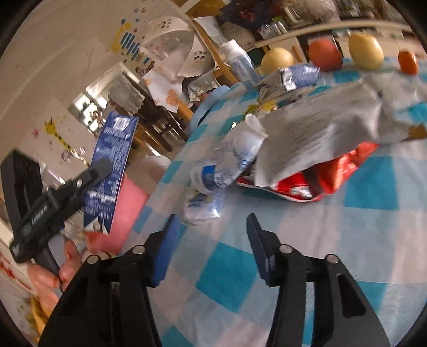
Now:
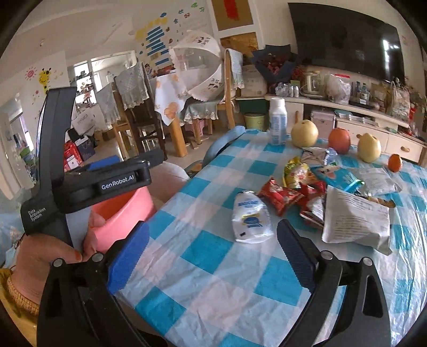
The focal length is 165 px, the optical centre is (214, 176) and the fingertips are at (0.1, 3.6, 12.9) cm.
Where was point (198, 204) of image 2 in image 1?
[169, 189]
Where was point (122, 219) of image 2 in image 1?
[118, 221]
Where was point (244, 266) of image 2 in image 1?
[191, 253]
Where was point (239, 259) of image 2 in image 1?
[188, 246]
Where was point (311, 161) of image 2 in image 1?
[274, 95]
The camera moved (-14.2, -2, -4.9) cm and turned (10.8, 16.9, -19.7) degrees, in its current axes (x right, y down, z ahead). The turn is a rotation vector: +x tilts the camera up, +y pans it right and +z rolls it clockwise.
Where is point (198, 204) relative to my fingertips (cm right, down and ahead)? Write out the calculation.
Match in image 1: (169, 189)
Lens distortion: small
Corrected for the turn = (169, 189) rotated by (-10.8, -16.9, 19.7) degrees = (101, 197)
Disparity in x = 101 - 198 = -97 px
Pixels from centre = 101 - 214 = -113 px
Depth = (focal length * move right - pixels from centre * move ahead) / disparity = (165 * (-14.2) - (-113) * (-4.9)) / (-97) = (-2343 - 553.7) / (-97) = -2896.7 / (-97) = 29.9 cm
Right of the camera = (x - centre x) * depth / focal length = (198 - 214) * 29.9 / 165 = -2.9 cm
Down from the camera = (y - centre y) * depth / focal length = (204 - 176) * 29.9 / 165 = 5.1 cm
Offset = (right, down, depth) - fingertips = (-2.9, 5.1, 29.9) - (0.1, 3.6, 12.9) = (-3.0, 1.5, 17.0) cm
Is that point where the fingertips would close? no
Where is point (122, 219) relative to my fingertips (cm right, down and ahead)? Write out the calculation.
Match in image 1: (118, 221)
Lens distortion: too large to triangulate
Estimated depth ≈ 23.2 cm
Right of the camera ≈ -15.1 cm
Down from the camera ≈ 7.0 cm
Offset = (right, down, depth) - fingertips = (-15.1, 7.0, 23.2) - (0.1, 3.6, 12.9) = (-15.2, 3.4, 10.3) cm
Is that point where the fingertips would close? no
